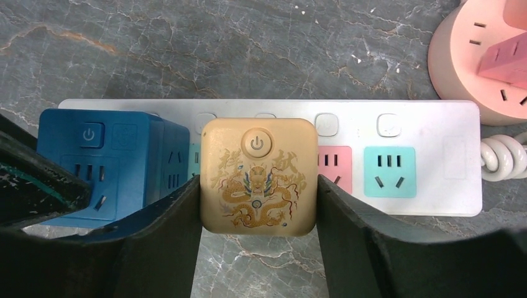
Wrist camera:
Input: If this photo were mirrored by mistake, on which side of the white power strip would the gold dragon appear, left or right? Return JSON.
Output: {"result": "right"}
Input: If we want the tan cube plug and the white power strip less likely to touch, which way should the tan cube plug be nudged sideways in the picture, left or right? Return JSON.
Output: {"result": "left"}
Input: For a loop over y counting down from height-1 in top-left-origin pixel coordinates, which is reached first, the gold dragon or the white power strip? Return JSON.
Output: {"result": "the gold dragon"}
